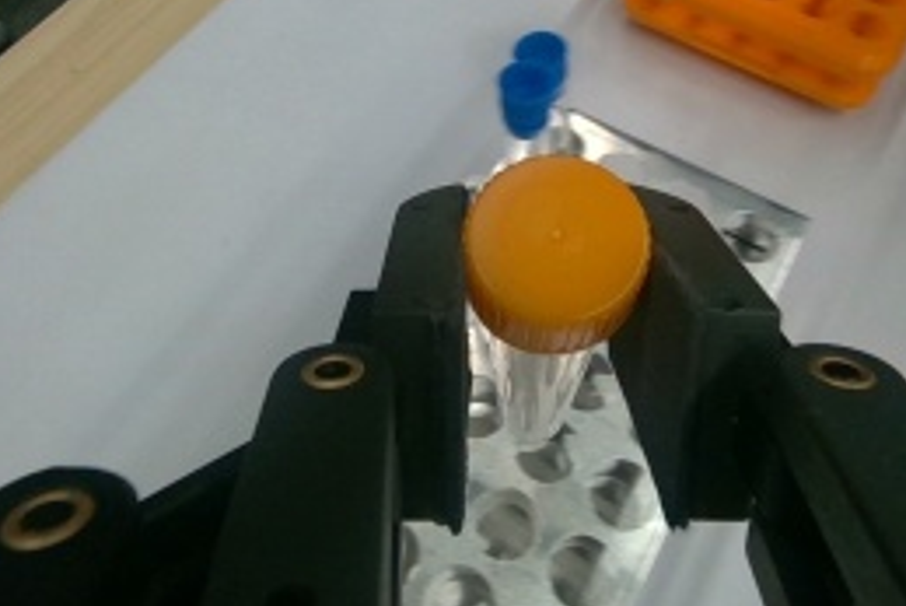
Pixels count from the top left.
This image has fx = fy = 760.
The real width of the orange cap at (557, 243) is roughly 0.022 m.
